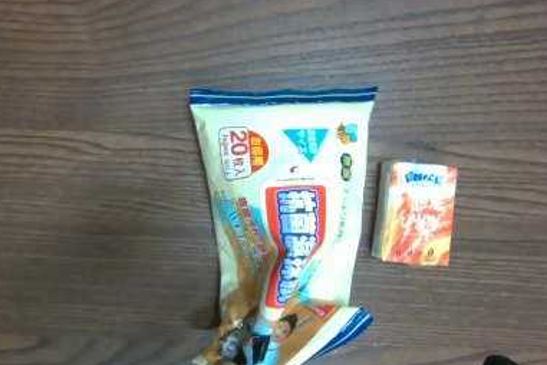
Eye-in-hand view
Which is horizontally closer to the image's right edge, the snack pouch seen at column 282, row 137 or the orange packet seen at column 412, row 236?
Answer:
the orange packet
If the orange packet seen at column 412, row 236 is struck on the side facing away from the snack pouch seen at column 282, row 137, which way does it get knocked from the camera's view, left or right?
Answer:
left
